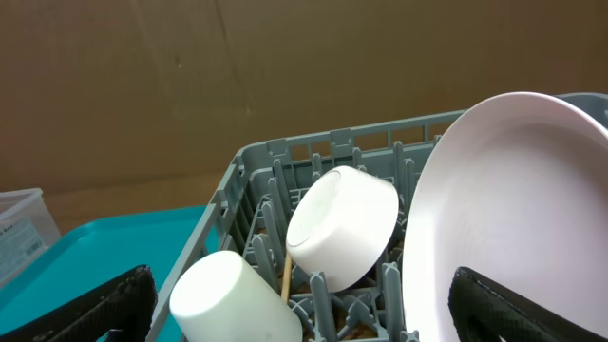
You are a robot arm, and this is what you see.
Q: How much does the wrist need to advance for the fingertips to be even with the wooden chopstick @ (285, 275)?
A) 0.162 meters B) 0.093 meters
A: A
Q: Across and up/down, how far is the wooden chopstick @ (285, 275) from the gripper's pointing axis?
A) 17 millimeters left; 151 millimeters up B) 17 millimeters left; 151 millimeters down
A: B
